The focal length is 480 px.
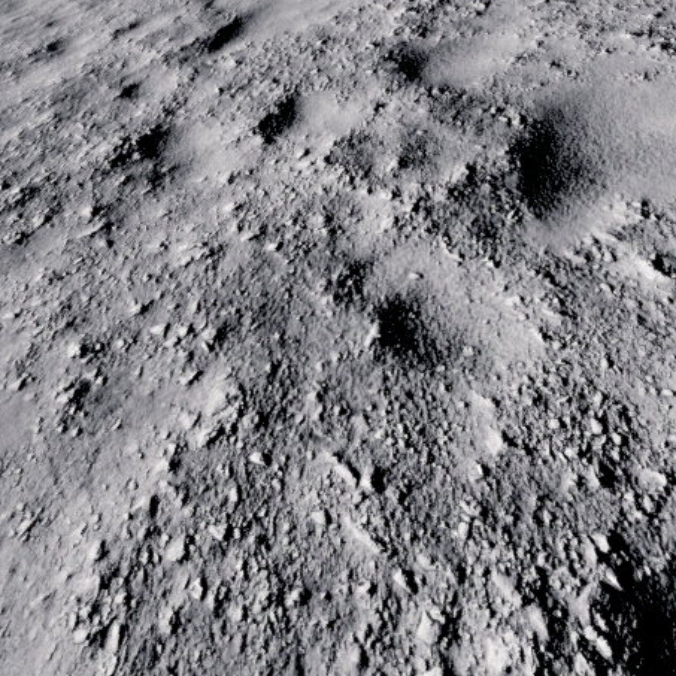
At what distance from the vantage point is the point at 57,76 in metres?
5.19

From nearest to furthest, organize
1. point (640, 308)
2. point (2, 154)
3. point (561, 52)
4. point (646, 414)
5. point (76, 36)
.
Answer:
point (646, 414), point (640, 308), point (561, 52), point (2, 154), point (76, 36)

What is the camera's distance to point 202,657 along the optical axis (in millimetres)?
1406

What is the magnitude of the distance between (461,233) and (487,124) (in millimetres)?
1048

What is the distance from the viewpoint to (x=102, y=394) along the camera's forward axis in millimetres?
2088

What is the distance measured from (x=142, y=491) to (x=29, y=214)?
252 centimetres

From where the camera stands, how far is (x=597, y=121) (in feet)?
9.06

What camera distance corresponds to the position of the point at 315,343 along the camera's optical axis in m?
2.10

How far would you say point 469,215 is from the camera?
246cm

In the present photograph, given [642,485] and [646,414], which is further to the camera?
[646,414]

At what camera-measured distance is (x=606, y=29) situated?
3460mm

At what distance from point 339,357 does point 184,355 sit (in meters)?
0.72

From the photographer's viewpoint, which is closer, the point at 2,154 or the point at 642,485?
the point at 642,485

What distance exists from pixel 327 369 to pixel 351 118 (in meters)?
2.17

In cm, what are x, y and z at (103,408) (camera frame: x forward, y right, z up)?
(204, -101, -30)

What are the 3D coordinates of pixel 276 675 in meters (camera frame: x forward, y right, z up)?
(1.36, -0.17, -0.92)

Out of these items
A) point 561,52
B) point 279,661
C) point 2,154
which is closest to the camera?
point 279,661

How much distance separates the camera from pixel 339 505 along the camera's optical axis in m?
1.63

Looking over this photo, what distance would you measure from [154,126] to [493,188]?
2907 millimetres

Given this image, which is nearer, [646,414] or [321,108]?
[646,414]

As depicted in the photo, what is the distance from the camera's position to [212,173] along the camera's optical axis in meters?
3.22

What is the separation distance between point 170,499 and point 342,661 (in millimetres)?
780

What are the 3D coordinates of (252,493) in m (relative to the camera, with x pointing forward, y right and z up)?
(1.70, -0.30, -0.54)
